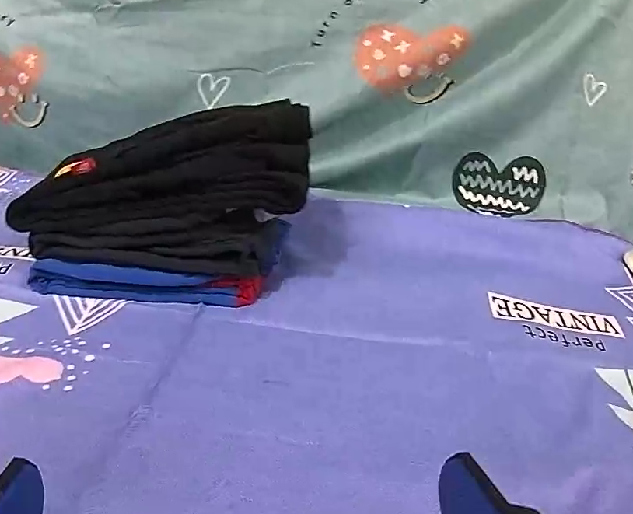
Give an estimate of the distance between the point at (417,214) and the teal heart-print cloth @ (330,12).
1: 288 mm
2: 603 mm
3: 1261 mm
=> 1
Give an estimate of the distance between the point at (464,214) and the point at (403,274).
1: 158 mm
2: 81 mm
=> 1
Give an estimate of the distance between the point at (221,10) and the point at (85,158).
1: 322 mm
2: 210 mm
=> 1
